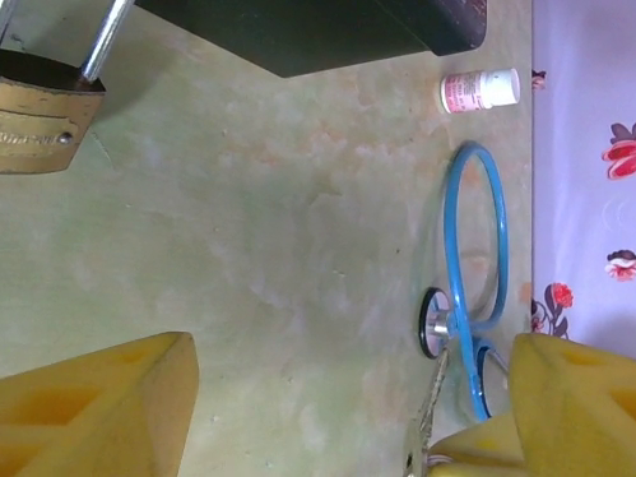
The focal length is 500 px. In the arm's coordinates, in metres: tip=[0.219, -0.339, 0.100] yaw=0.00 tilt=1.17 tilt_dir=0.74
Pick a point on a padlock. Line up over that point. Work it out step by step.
Padlock: pixel (15, 109)
Going straight down, the gripper lands at: (86, 300)
Error right in the image ≈ -0.034 m
Error up in the image ≈ 0.043 m
Image right, in the arm's axes = (cos(yaw), sin(yaw)) = (cos(0.00), sin(0.00)) = (1.000, 0.000)
Image up, in the arm's axes = (-sin(yaw), cos(yaw)) = (0.000, 1.000)
Move = error right × image right + error up × image up = -0.034 × (1.000, 0.000) + 0.043 × (0.000, 1.000) = (-0.034, 0.043) m
New position = tip + move = (0.219, -0.339) + (-0.034, 0.043) = (0.185, -0.296) m
Length of the move = √((-0.034)² + 0.043²) = 0.055 m
Lined up already (within 0.02 m)? 0.055 ≥ 0.02, so no
